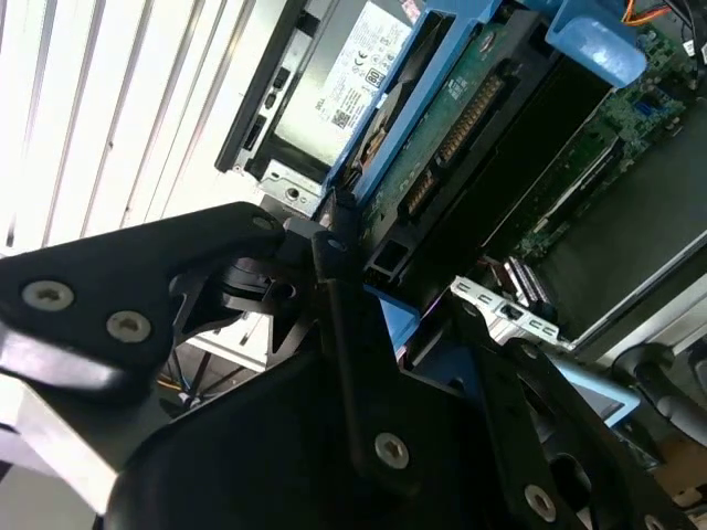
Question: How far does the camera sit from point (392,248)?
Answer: 12.2 centimeters

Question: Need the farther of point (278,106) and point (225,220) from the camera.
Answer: Point (278,106)

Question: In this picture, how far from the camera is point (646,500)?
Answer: 8.2 centimeters

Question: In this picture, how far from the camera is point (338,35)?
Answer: 26.6 centimeters

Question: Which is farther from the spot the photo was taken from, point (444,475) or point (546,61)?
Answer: Point (546,61)

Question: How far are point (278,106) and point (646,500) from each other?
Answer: 26.9 centimeters

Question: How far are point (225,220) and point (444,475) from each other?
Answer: 7.1 centimeters

